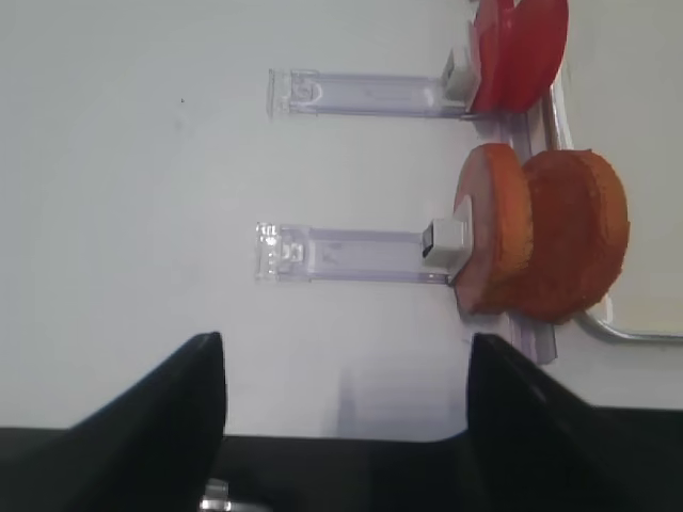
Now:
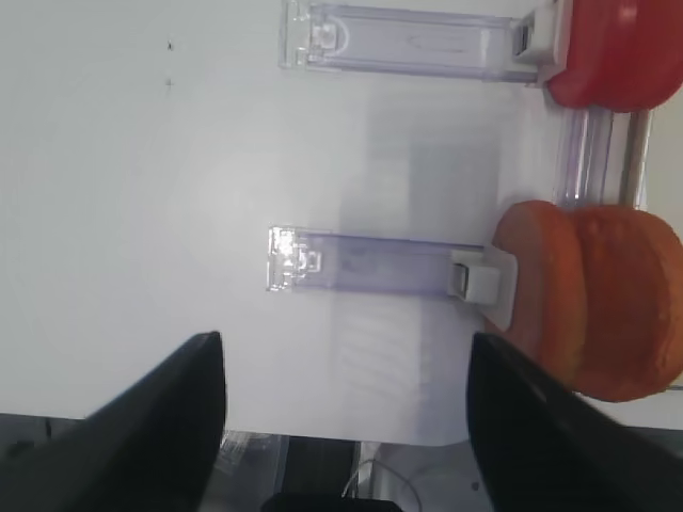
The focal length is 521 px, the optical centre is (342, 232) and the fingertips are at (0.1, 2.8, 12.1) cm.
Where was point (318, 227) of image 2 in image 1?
[299, 224]
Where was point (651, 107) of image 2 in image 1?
[547, 89]
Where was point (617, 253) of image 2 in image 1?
[553, 180]
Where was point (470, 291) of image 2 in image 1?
[435, 240]
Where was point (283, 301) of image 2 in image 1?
[272, 293]
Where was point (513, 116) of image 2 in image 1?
[453, 140]
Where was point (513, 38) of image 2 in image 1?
[442, 83]
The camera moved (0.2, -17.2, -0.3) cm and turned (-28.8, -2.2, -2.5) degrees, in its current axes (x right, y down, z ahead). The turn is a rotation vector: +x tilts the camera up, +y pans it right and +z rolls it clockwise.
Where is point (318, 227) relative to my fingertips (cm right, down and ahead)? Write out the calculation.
Match in image 1: (299, 224)
Lens distortion: small
Corrected for the turn = (299, 224) rotated by (28.8, 2.2, 2.5) degrees = (321, -66)
Disparity in y = -66 - 227 = -293 px
Pixels from centre = -66 - 232 = -298 px
Depth = (focal length * move down - pixels from centre * move ahead) / disparity = (521 * (-17.2) - (-298) * (-0.3)) / (-293) = (-8961.2 - 89.4) / (-293) = -9050.6 / (-293) = 30.9 cm
Right of the camera = (x - centre x) * depth / focal length = (318 - 342) * 30.9 / 521 = -1.4 cm
Down from the camera = (y - centre y) * depth / focal length = (227 - 232) * 30.9 / 521 = -0.3 cm
Offset = (right, down, depth) - fingertips = (-1.4, -0.3, 30.9) - (0.1, 2.8, 12.1) = (-1.5, -3.1, 18.8) cm
Would closing now pinch that exact spot? no
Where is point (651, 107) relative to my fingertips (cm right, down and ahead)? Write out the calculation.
Match in image 1: (547, 89)
Lens distortion: small
Corrected for the turn = (547, 89) rotated by (28.8, 2.2, 2.5) degrees = (661, -266)
Disparity in y = -266 - 107 = -373 px
Pixels from centre = -266 - 232 = -498 px
Depth = (focal length * move down - pixels from centre * move ahead) / disparity = (521 * (-17.2) - (-498) * (-0.3)) / (-373) = (-8961.2 - 149.4) / (-373) = -9110.6 / (-373) = 24.4 cm
Right of the camera: about 14.3 cm
Down from the camera: about -5.8 cm
Offset = (right, down, depth) - fingertips = (14.3, -5.8, 24.4) - (0.1, 2.8, 12.1) = (14.2, -8.6, 12.3) cm
Would closing now pinch that exact spot? no
